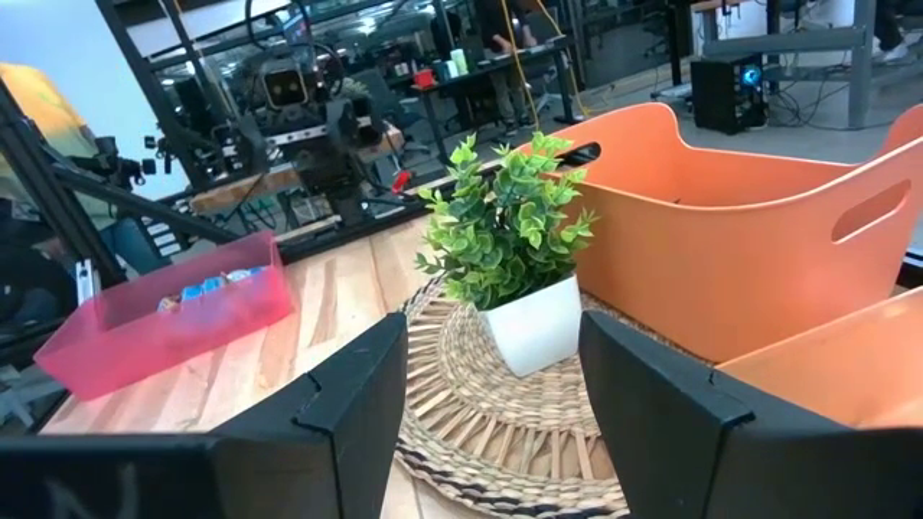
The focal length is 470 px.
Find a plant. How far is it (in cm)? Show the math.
Position in the image: (501, 238)
Opposite edges: (430, 227), (594, 216)
Span in pixels = √((594 − 430)² + (227 − 216)²) = 164 px
Real span ≈ 11.0 cm
Depth = focal length × real span ÷ span in pixels = 470 × 11.0 ÷ 164 = 31.5 cm
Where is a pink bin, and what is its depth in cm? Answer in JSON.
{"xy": [120, 340], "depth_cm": 49.6}
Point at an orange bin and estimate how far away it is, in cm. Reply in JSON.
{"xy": [747, 247], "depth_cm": 23.5}
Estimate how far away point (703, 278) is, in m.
0.262
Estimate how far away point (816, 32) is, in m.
2.652
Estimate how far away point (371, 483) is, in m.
0.077
